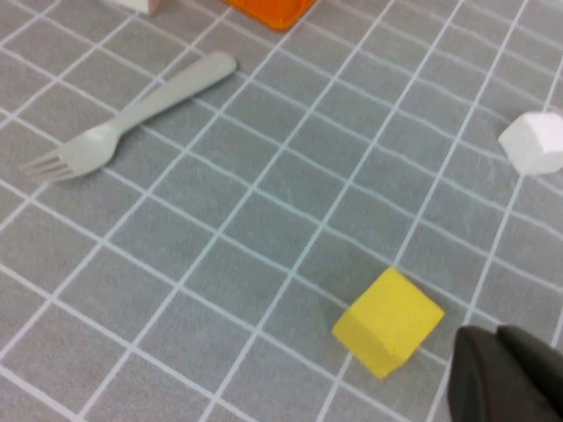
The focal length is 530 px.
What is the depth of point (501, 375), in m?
0.092
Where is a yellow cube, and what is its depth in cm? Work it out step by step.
Location: (390, 320)
Edges: (356, 357), (418, 289)
Size in pixels = sqrt((418 - 356)^2 + (357 - 289)^2) = 92 px
Physical size: about 4.5 cm
Distance from the camera = focal length * physical size / size in pixels = 530 * 4.5 / 92 = 25.9 cm
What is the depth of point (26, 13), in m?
0.349
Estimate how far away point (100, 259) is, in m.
0.270
